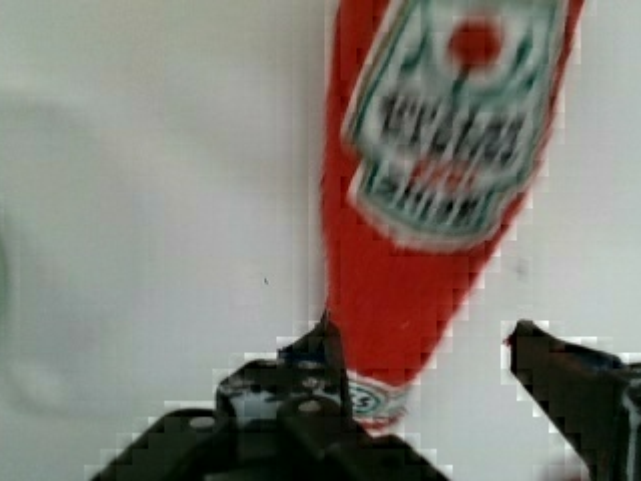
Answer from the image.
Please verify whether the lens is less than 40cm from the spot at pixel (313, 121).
yes
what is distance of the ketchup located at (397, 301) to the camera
21.0cm
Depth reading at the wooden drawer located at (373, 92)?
I don't see a wooden drawer.
